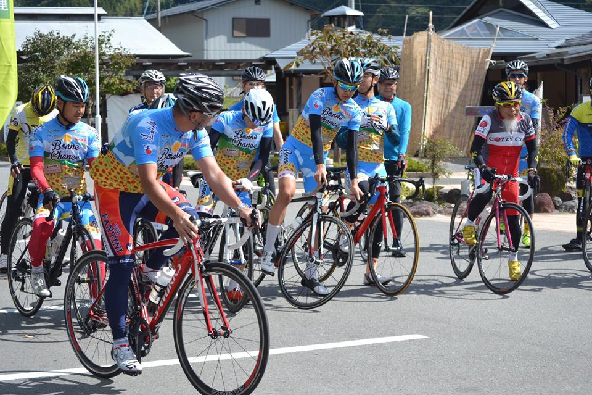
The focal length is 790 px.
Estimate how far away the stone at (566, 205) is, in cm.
1414.8
